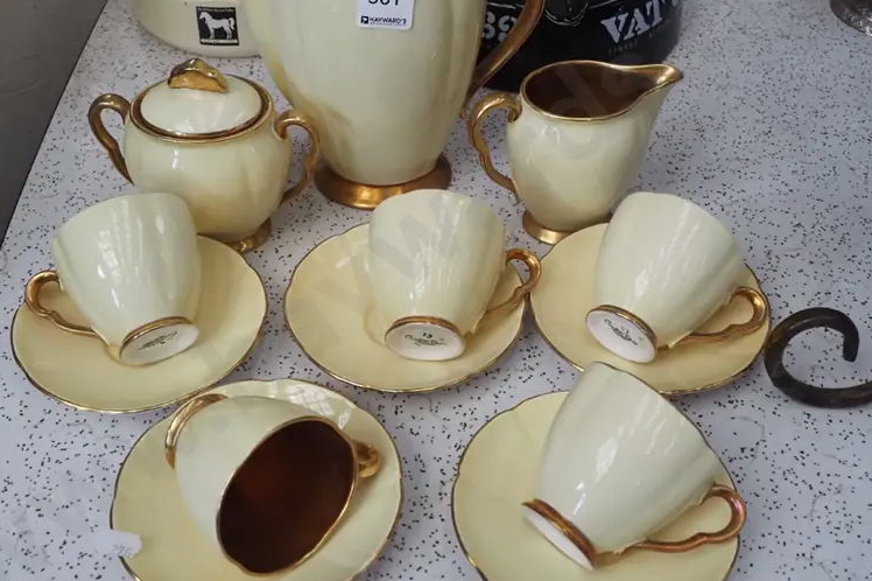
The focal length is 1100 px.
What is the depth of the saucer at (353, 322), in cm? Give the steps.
Edges: (282, 308), (526, 308)
True span ≈ 12.3 cm
Span in pixels = 526 - 282 = 244 px
Distance from the camera = focal length * true span / span in pixels = 1100 * 12.3 / 244 = 55.5 cm
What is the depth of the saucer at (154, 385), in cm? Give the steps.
Edges: (18, 365), (267, 294)
True span ≈ 12.7 cm
Span in pixels = sqrt((267 - 18)^2 + (365 - 294)^2) = 259 px
Distance from the camera = focal length * true span / span in pixels = 1100 * 12.7 / 259 = 53.9 cm
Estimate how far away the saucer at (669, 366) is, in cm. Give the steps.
Edges: (537, 281), (761, 348)
True span ≈ 11.6 cm
Span in pixels = sqrt((761 - 537)^2 + (348 - 281)^2) = 234 px
Distance from the camera = focal length * true span / span in pixels = 1100 * 11.6 / 234 = 54.5 cm
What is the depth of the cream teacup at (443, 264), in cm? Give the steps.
Edges: (368, 273), (539, 273)
True span ≈ 8.2 cm
Span in pixels = 539 - 368 = 171 px
Distance from the camera = focal length * true span / span in pixels = 1100 * 8.2 / 171 = 52.7 cm
